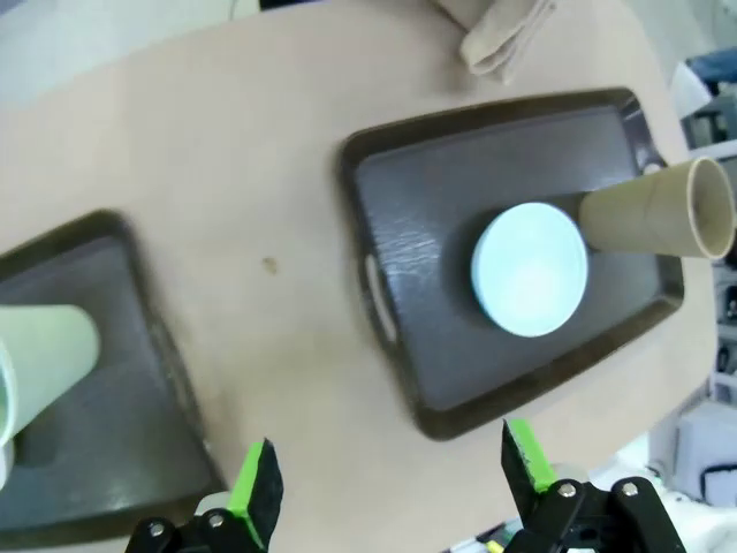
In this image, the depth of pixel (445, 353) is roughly 38.4 cm.
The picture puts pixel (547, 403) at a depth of 40.7 cm.
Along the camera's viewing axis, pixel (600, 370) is 42.0 cm out.
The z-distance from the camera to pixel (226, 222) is 33.6 cm.
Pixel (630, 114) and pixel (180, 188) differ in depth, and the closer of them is pixel (180, 188).
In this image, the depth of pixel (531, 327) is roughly 36.0 cm.
